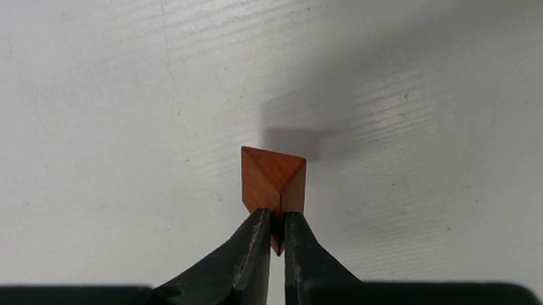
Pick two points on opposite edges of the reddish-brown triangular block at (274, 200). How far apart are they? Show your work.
Physical size ≈ 2.4 cm
Edge pixels: (243, 199), (303, 202)
Size in pixels = √((303 - 243)² + (202 - 199)²) = 60 px
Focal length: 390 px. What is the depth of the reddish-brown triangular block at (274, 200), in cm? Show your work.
Depth = focal length × physical size / size in pixels = 390 × 2.4 / 60 = 15.6 cm
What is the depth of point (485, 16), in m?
0.155
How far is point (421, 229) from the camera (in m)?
0.202
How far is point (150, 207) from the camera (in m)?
0.212
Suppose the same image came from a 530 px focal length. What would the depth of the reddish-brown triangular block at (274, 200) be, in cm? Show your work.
Depth = focal length × physical size / size in pixels = 530 × 2.4 / 60 = 21.2 cm
